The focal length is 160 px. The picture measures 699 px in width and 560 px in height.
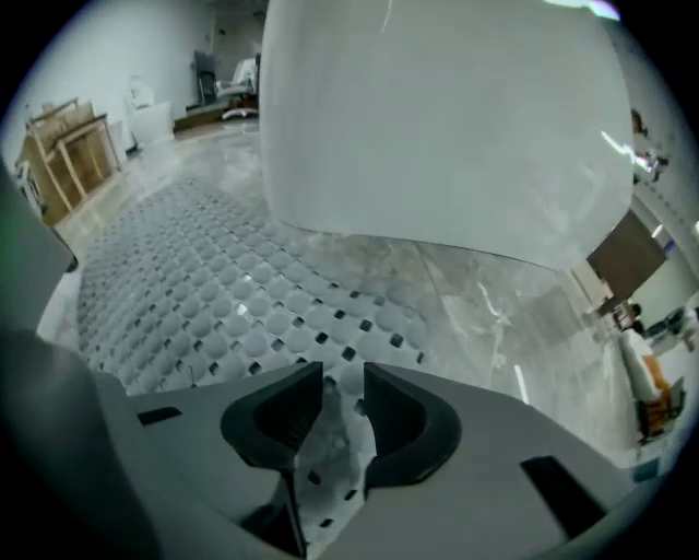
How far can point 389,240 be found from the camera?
0.26 meters

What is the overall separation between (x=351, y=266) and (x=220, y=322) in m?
0.16

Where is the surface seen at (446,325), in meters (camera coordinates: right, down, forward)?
(0.124, 0.055, 0.183)

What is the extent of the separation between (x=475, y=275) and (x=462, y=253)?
0.06 meters

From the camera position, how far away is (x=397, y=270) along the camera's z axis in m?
0.22

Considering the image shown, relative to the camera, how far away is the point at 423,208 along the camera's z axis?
22.9 cm

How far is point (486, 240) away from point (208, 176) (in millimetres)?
689

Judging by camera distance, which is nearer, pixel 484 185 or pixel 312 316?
pixel 312 316

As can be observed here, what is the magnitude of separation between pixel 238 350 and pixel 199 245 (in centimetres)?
16.9

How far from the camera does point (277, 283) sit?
0.17 m

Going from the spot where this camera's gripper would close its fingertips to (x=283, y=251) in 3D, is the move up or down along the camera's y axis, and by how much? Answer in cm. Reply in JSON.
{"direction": "up", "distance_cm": 9.2}

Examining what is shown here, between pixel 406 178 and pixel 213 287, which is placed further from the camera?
pixel 406 178

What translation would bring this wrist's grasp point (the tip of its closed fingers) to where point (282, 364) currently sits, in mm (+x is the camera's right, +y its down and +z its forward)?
(-47, 19, 21)

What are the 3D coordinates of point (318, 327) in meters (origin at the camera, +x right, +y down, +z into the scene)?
(-0.027, 0.045, 0.154)

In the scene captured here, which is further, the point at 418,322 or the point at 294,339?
the point at 418,322

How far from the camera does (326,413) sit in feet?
0.36

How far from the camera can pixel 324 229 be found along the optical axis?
0.791 feet

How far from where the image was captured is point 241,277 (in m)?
0.17

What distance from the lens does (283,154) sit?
0.560 feet

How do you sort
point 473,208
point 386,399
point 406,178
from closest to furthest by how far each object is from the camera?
1. point 386,399
2. point 406,178
3. point 473,208

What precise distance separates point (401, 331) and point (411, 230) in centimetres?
17.3

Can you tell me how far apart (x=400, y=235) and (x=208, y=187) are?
0.43 meters

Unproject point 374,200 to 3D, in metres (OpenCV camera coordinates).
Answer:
(0.039, -0.112, 0.215)

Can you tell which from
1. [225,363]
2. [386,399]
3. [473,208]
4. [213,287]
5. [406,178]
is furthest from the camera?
[473,208]

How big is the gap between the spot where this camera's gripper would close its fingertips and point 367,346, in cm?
5.4

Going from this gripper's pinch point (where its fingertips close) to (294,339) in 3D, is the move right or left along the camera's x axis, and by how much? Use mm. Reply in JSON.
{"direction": "left", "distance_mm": 40}

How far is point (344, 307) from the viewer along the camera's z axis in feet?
0.57
